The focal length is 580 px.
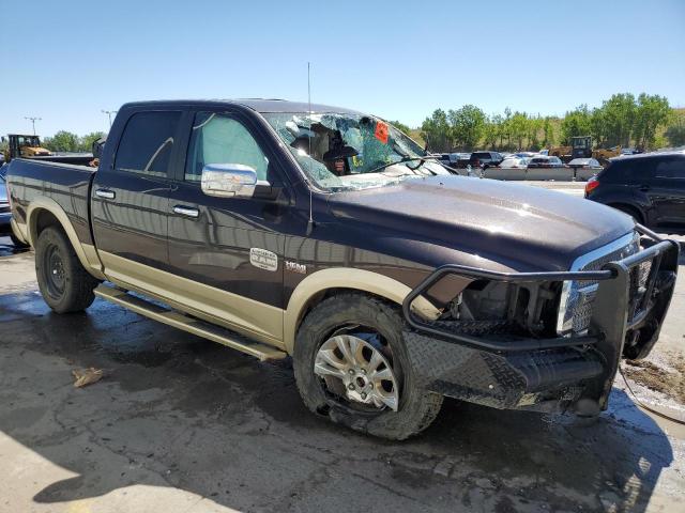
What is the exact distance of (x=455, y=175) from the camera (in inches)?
168

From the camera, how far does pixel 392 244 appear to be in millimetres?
2924

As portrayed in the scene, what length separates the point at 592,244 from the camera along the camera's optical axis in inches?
113

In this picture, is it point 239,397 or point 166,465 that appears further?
point 239,397

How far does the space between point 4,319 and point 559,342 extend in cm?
524

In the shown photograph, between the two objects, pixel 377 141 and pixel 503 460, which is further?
pixel 377 141

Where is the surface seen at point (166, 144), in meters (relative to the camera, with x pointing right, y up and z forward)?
(-1.30, 0.83, 4.25)

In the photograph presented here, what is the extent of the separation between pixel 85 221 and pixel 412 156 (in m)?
2.81

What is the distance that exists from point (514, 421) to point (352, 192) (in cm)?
172

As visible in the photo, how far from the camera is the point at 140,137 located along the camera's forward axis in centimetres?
450

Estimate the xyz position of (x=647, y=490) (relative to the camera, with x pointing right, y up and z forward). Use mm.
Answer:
(1503, -1154, 2838)

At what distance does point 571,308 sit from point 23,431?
315cm

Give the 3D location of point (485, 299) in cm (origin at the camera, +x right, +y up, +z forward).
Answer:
(71, -21, 285)

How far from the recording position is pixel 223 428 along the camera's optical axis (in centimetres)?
343

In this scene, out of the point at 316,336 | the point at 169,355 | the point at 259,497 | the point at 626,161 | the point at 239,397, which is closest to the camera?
the point at 259,497

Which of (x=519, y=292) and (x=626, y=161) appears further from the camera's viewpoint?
(x=626, y=161)

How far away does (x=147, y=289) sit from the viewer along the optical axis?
446cm

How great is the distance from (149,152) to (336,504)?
117 inches

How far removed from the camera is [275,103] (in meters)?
4.11

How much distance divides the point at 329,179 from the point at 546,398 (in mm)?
1740

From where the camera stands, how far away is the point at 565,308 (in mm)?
2695

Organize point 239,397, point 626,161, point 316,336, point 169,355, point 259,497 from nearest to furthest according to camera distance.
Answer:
point 259,497
point 316,336
point 239,397
point 169,355
point 626,161

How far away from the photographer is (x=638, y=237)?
3.61 meters
